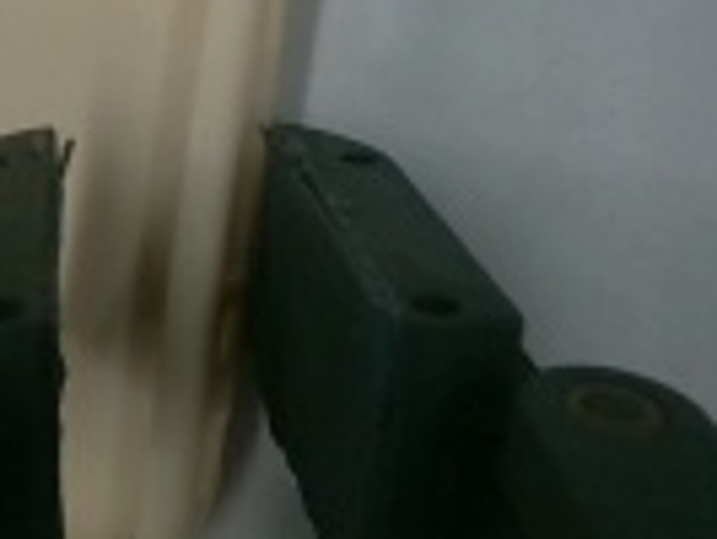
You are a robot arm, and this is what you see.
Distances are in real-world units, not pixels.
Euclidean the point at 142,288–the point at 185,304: 0.005 metres
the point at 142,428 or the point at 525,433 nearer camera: the point at 525,433
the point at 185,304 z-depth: 0.106 metres
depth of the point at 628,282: 0.112 metres
